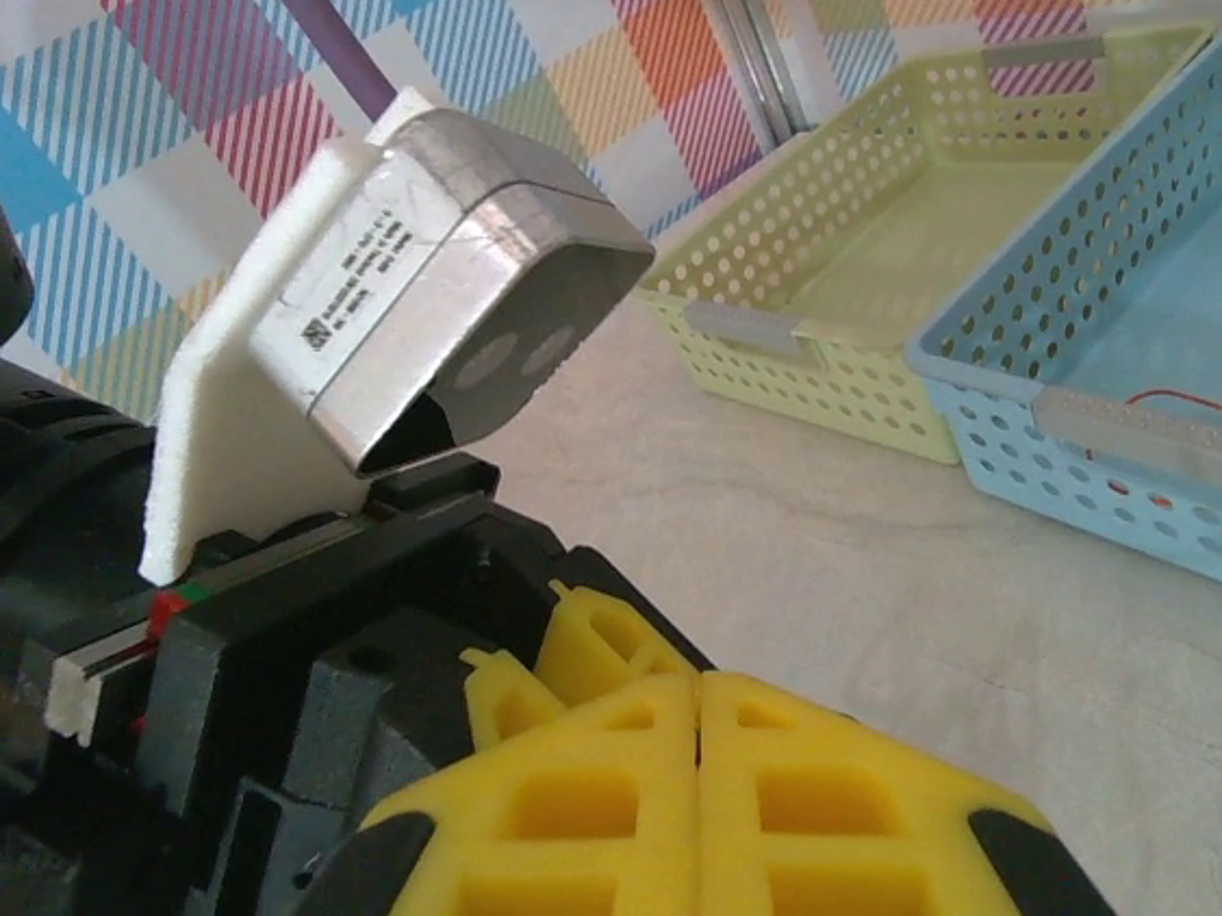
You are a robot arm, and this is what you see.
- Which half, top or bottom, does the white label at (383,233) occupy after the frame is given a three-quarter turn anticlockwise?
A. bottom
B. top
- B
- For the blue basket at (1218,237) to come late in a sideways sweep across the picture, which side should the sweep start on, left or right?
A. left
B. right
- A
